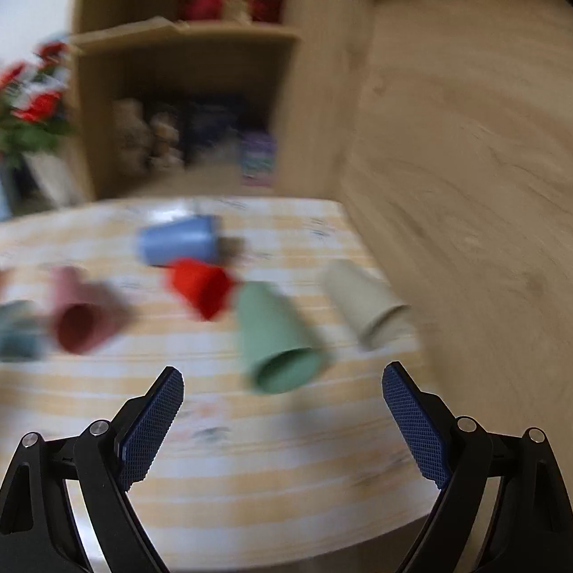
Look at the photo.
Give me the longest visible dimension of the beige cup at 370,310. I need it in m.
0.122

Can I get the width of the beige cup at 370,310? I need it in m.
0.062

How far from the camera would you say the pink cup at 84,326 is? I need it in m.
0.264

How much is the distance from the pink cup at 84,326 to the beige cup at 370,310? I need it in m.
0.322

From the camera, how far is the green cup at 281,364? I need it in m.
0.277

